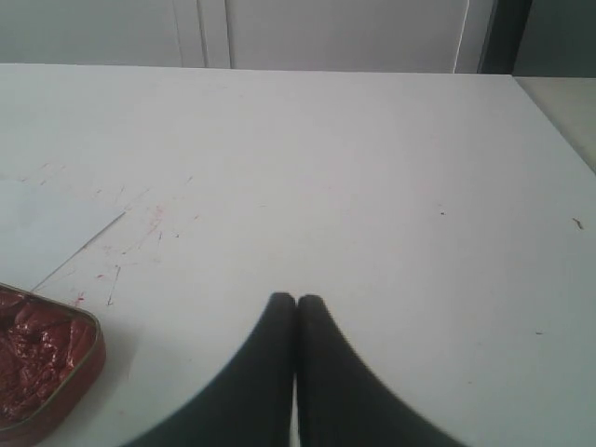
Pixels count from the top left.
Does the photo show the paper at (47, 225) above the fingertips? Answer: Yes.
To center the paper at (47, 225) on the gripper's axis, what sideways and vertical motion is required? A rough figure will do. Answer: Go 9 inches to the left and 4 inches down.
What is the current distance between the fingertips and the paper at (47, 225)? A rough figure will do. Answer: Around 14 inches to the paper.
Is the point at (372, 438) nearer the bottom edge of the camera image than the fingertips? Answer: Yes.
